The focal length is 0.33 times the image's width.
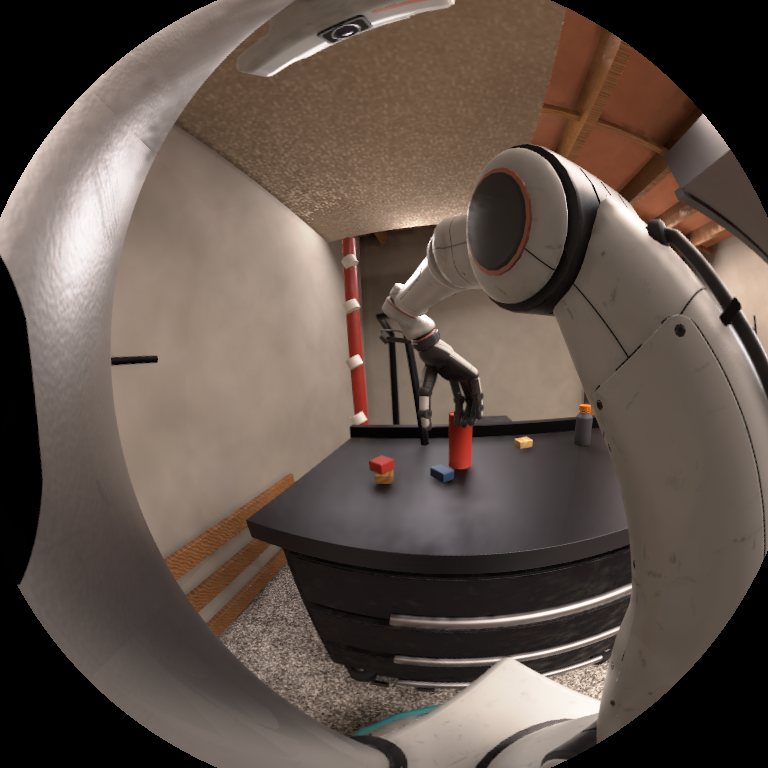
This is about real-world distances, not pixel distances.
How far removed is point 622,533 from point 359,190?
6.711 feet

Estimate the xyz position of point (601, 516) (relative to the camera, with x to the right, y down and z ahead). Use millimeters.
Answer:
(429, 261, 316)

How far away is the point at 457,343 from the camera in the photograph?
2.93 metres

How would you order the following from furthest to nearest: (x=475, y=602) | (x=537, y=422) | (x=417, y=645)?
(x=537, y=422) → (x=417, y=645) → (x=475, y=602)

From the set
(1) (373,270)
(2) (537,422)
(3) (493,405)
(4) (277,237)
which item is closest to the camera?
(2) (537,422)

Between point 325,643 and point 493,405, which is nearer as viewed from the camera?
point 325,643

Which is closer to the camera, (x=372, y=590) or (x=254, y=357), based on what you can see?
(x=372, y=590)

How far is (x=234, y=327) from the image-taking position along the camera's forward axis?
1103 mm

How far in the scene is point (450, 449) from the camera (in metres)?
0.69

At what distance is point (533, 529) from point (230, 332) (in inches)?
53.91

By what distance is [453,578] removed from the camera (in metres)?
0.37

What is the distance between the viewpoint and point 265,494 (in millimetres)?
1214

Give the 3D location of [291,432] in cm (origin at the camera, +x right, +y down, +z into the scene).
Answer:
(-61.6, 32.3, 158.3)

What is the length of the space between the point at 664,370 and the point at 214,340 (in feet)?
4.24

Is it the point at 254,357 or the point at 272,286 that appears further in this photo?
the point at 272,286

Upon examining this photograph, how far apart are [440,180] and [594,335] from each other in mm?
1808

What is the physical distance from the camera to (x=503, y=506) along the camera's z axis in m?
0.45

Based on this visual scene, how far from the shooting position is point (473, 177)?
1.19m

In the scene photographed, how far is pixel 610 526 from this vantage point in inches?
10.97

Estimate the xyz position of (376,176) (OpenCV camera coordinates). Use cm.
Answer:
(-4.8, -132.2, 122.7)

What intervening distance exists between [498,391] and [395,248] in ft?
7.37

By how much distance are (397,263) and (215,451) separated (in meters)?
2.92

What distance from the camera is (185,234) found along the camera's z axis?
2.362 ft
